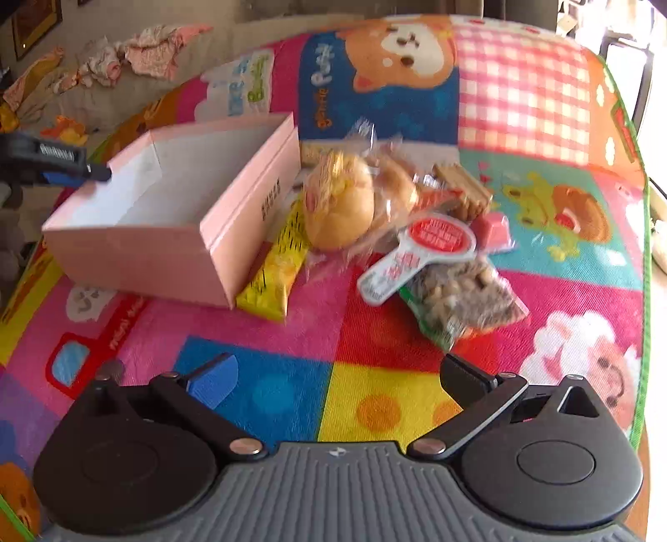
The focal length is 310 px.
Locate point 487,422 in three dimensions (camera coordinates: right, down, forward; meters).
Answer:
(0.036, 0.034, 0.064)

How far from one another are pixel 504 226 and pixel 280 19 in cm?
103.3

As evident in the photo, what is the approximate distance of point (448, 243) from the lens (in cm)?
21.8

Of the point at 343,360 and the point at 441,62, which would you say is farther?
the point at 441,62

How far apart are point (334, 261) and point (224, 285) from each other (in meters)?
0.077

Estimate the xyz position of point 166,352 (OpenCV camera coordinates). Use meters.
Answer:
(-0.114, 0.046, 0.181)

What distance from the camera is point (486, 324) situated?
170mm

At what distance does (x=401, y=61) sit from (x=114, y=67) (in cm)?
124.0

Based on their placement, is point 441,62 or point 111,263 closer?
point 111,263

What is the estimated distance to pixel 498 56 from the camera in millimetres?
277

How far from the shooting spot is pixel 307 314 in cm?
20.0

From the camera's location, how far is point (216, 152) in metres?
0.308

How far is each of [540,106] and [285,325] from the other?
15.56 inches

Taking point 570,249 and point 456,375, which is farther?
point 570,249

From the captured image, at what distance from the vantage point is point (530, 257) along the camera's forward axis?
9.09 inches

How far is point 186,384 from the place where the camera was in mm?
90

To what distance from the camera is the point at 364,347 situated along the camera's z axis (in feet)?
0.600
